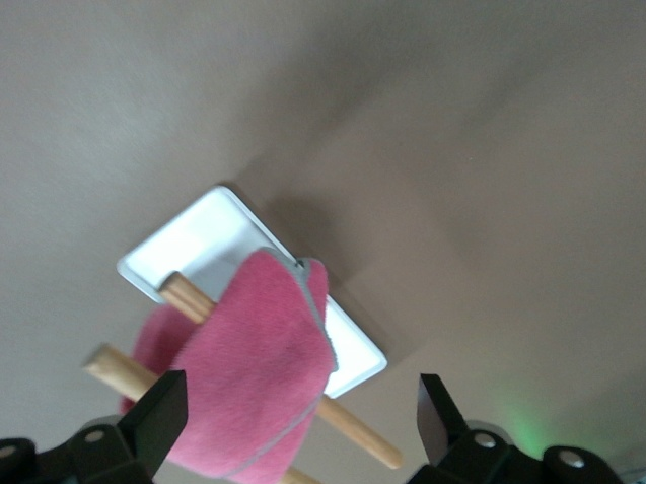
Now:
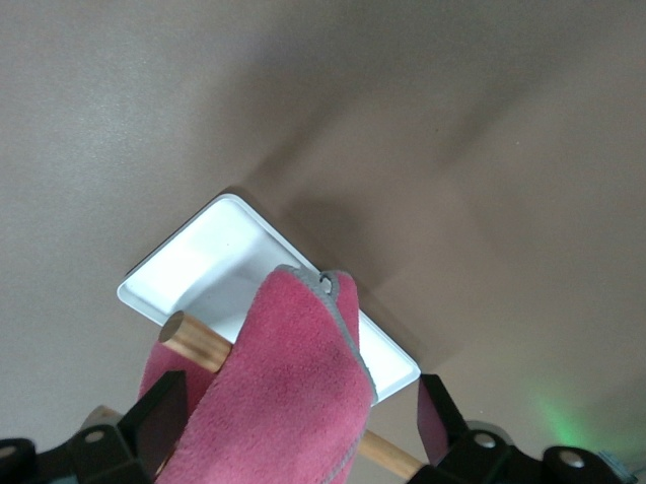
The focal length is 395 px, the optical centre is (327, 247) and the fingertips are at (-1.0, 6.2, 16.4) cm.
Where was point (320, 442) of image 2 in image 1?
[284, 393]
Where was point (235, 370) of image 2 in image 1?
[216, 322]
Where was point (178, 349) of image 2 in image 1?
[170, 299]
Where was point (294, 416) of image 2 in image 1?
[263, 366]
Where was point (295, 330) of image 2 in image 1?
[268, 296]
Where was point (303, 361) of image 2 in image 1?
[273, 322]
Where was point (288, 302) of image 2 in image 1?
[264, 275]
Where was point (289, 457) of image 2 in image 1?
[257, 401]
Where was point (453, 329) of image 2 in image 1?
[418, 324]
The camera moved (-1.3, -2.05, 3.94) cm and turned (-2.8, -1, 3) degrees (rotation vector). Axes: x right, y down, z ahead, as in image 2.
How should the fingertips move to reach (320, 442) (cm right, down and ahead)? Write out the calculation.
Same point in image 1: (284, 393)
Lens distortion: small
Corrected for the turn = (284, 393) rotated by (2.8, 1, -3) degrees = (299, 373)
Disparity in y = 373 - 442 = -69 px
Pixels from centre = 373 - 247 = 126 px
Depth = (focal length * move down - pixels from centre * move ahead) / disparity = (395 * (-2.05) - 126 * 3.94) / (-69) = (-809.75 - 496.44) / (-69) = -1306.19 / (-69) = 18.9 cm
Right of the camera = (x - centre x) * depth / focal length = (320 - 327) * 18.9 / 395 = -0.3 cm
Down from the camera = (y - centre y) * depth / focal length = (442 - 247) * 18.9 / 395 = 9.3 cm
From the fingertips = (right, down, depth) - fingertips = (-0.3, 9.3, 18.9) - (-1.0, 6.2, 16.4) = (0.7, 3.1, 2.5) cm
Is that point where the fingertips would close? no
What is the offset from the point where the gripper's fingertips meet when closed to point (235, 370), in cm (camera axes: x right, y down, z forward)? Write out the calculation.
Same point in image 1: (216, 322)
Lens distortion: small
Corrected for the turn = (216, 322) rotated by (2.8, 1, -3) degrees = (228, 307)
Disparity in y = 307 - 370 = -63 px
Pixels from centre = 307 - 247 = 60 px
Depth = (focal length * move down - pixels from centre * move ahead) / disparity = (395 * (-2.05) - 60 * 3.94) / (-63) = (-809.75 - 236.4) / (-63) = -1046.15 / (-63) = 16.6 cm
Right of the camera = (x - centre x) * depth / focal length = (235 - 327) * 16.6 / 395 = -3.9 cm
Down from the camera = (y - centre y) * depth / focal length = (370 - 247) * 16.6 / 395 = 5.2 cm
From the fingertips = (right, down, depth) - fingertips = (-3.9, 5.2, 16.6) - (-1.0, 6.2, 16.4) = (-2.9, -1.0, 0.2) cm
Is that point where the fingertips would close? maybe
